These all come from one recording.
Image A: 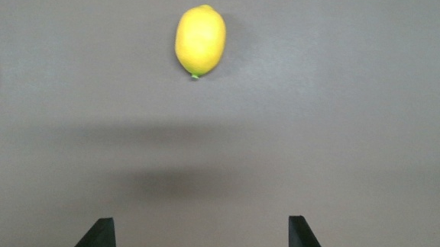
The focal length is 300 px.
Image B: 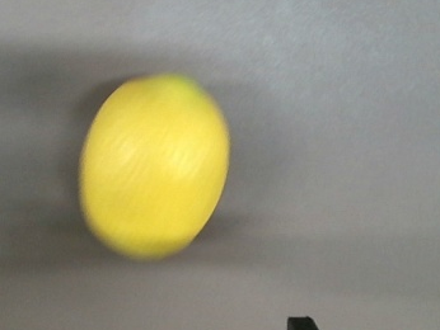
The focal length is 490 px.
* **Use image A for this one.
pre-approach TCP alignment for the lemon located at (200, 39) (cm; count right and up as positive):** -1.2, 12.4
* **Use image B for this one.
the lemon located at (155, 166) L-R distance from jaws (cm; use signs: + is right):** 0.3
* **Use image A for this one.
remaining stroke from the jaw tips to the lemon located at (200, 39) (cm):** 20.1
